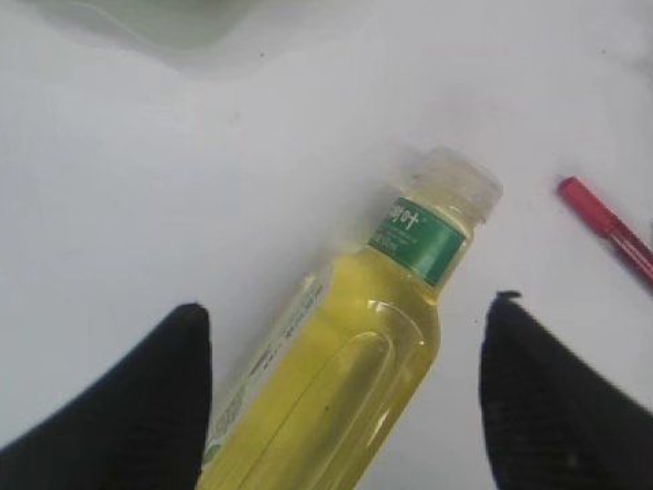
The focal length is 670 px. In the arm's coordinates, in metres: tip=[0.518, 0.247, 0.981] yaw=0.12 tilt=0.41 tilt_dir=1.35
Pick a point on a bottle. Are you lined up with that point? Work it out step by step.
Bottle: pixel (302, 423)
Spot straight below the gripper: (276, 243)
Gap right in the image ≈ 0.009 m
Gap up in the image ≈ -0.072 m
Image right, in the arm's axes = (cos(yaw), sin(yaw)) = (cos(0.12), sin(0.12)) = (0.993, 0.120)
Image up, in the arm's axes = (-sin(yaw), cos(yaw)) = (-0.120, 0.993)
Move = gap right * image right + gap up * image up = 0.009 * (0.993, 0.120) + (-0.072) * (-0.120, 0.993) = (0.018, -0.070) m
Target = tip + move = (0.518, 0.247) + (0.018, -0.070) = (0.536, 0.177) m
Distance to move = sqrt(0.018^2 + (-0.070)^2) = 0.072 m
Lined up (within 0.02 m)? 0.072 >= 0.02, so no
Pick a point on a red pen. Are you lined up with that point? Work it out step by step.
Red pen: pixel (574, 192)
Spot straight below the gripper: (276, 243)
Gap right in the image ≈ 0.155 m
Gap up in the image ≈ 0.028 m
Image right, in the arm's axes = (cos(yaw), sin(yaw)) = (cos(0.12), sin(0.12)) = (0.993, 0.120)
Image up, in the arm's axes = (-sin(yaw), cos(yaw)) = (-0.120, 0.993)
Move = gap right * image right + gap up * image up = 0.155 * (0.993, 0.120) + 0.028 * (-0.120, 0.993) = (0.151, 0.046) m
Target = tip + move = (0.518, 0.247) + (0.151, 0.046) = (0.669, 0.293) m
Distance to move = sqrt(0.151^2 + 0.046^2) = 0.158 m
Lined up (within 0.02 m)? 0.158 >= 0.02, so no
